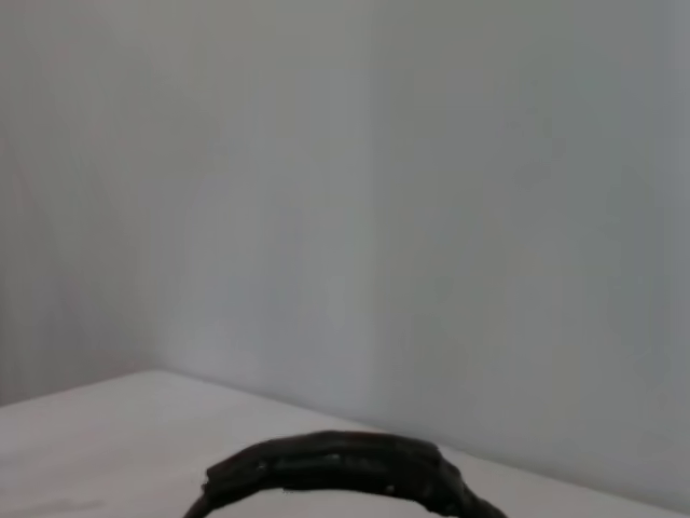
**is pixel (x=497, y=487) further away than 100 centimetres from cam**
no

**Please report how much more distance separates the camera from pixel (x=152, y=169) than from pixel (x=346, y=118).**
approximately 26.2 centimetres

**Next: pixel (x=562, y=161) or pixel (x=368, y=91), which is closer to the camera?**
pixel (x=562, y=161)

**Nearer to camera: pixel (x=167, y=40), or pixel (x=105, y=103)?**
pixel (x=167, y=40)

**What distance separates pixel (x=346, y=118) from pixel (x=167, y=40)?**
approximately 31.9 centimetres

